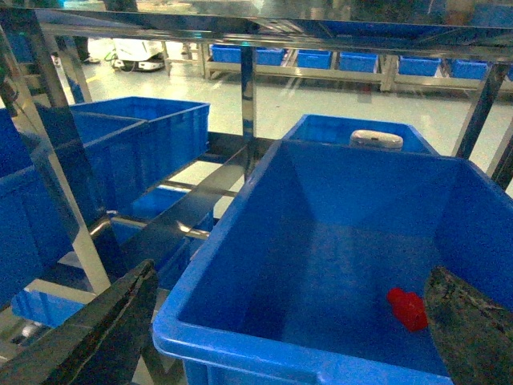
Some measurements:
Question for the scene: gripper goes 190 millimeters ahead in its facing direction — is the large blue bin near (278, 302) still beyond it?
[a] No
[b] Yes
b
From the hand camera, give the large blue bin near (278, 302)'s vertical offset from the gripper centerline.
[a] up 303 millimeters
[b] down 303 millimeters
b
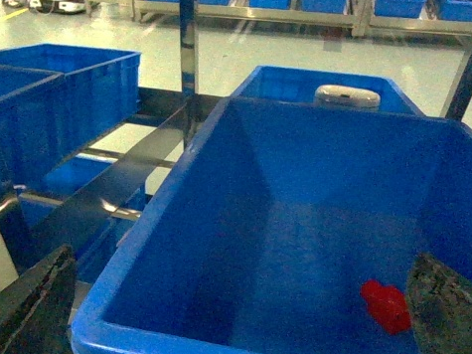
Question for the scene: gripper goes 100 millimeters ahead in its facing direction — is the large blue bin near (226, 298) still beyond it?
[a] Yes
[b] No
a
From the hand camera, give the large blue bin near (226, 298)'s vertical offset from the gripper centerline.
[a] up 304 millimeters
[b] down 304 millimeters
b
